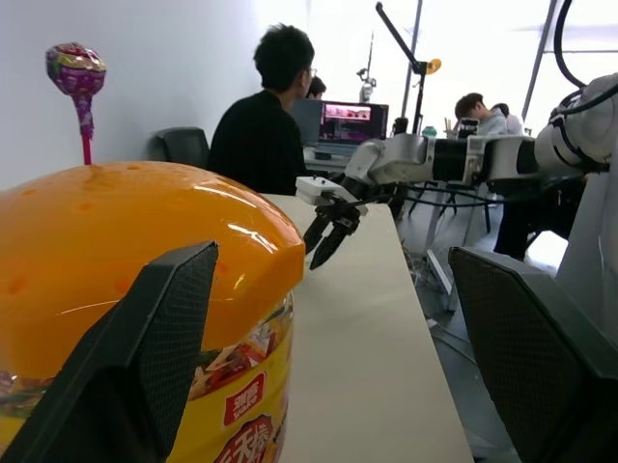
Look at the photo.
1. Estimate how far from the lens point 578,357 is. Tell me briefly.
Relative to the camera, point 578,357 sits at a depth of 59 mm.
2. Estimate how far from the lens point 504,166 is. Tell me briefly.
Relative to the camera, point 504,166 sits at a depth of 448 mm.
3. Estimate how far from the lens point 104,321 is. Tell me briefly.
Relative to the camera, point 104,321 sits at a depth of 63 mm.
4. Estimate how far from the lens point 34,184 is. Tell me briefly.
Relative to the camera, point 34,184 sits at a depth of 146 mm.
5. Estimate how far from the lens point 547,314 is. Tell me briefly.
Relative to the camera, point 547,314 sits at a depth of 66 mm.
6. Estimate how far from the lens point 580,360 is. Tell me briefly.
Relative to the camera, point 580,360 sits at a depth of 59 mm.
